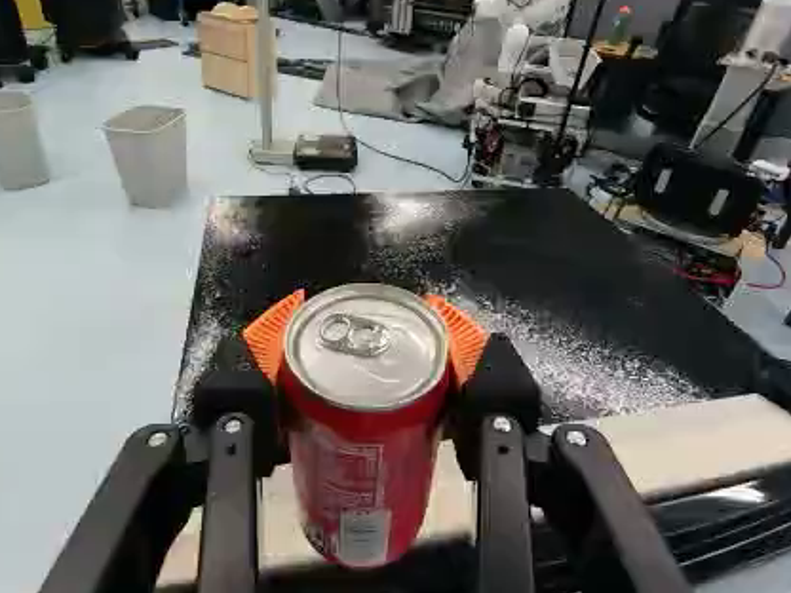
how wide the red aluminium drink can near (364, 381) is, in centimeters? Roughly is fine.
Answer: Looks like 5 centimeters.
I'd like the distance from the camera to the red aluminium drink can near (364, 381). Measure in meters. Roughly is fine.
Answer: Its depth is about 0.14 meters.
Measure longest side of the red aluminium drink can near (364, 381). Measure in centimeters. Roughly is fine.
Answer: Roughly 11 centimeters.
